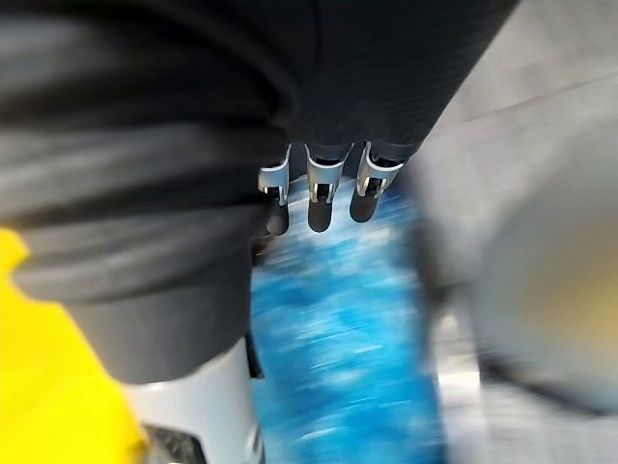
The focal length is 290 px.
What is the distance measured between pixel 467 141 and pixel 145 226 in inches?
25.45

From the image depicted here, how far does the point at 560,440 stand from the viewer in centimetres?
38.7

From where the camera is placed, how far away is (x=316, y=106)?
0.208ft

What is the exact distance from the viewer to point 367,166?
12.9cm

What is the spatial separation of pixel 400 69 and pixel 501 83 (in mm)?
675

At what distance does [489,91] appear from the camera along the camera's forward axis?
0.562 meters

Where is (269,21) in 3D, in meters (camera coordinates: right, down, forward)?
(-0.004, -0.032, 0.042)

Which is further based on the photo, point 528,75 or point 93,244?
point 528,75

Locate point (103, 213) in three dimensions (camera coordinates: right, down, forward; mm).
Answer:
(-30, -5, 46)

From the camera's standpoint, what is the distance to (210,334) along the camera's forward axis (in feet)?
0.194

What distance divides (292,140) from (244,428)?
73mm

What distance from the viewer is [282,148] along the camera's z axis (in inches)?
2.46

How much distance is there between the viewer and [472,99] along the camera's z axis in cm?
57.5

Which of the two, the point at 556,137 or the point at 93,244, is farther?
the point at 556,137

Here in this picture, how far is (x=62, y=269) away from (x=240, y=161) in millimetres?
34

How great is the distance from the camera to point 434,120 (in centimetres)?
7.8

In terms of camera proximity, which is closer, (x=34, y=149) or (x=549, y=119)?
(x=34, y=149)
